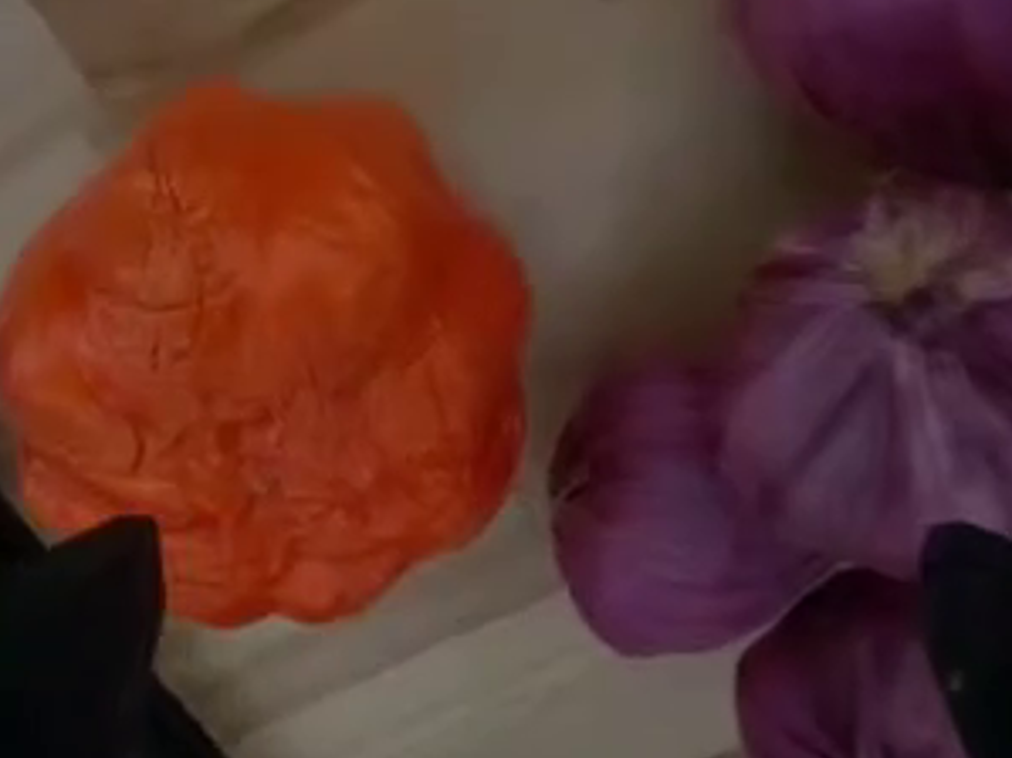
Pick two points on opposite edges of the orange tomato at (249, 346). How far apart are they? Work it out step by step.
True size ≈ 6.7 cm
Endpoints: (86, 188), (454, 546)
Apparent size = √((454 - 86)² + (546 - 188)²) = 513 px
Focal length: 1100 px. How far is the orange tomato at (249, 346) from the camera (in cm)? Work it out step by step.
Distance from the camera = focal length · true size / apparent size = 1100 · 6.7 / 513 = 14.4 cm
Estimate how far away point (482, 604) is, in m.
0.212
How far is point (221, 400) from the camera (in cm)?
13.4
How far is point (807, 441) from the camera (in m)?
0.141
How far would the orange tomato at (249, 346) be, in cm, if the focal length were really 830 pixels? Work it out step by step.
Distance from the camera = focal length · true size / apparent size = 830 · 6.7 / 513 = 10.8 cm
